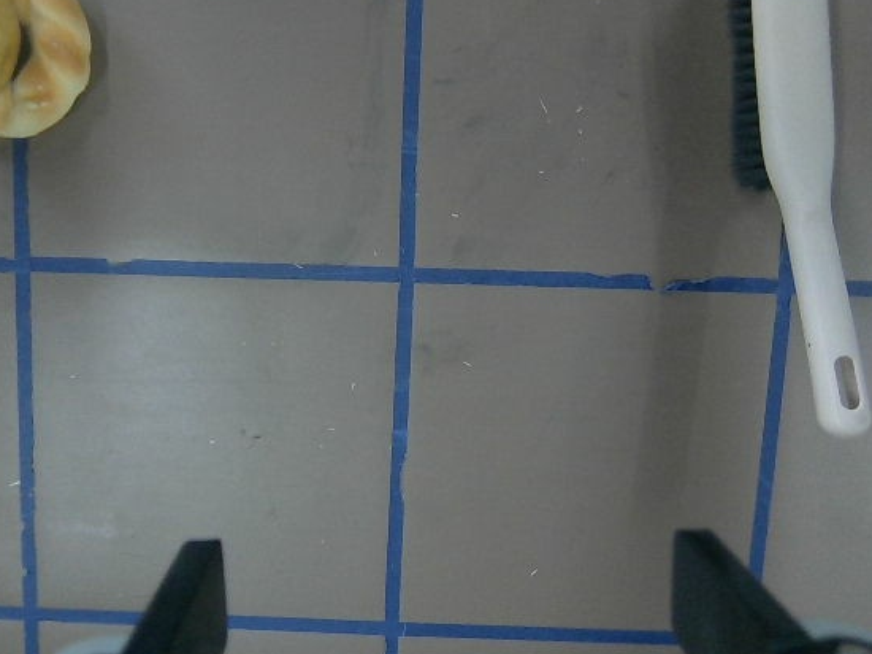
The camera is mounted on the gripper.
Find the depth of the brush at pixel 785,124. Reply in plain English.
39.6 centimetres from the camera.
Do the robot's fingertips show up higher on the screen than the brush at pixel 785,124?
No.
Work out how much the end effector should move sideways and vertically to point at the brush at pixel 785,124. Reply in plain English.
Shift it 20.0 centimetres right and 12.0 centimetres up.
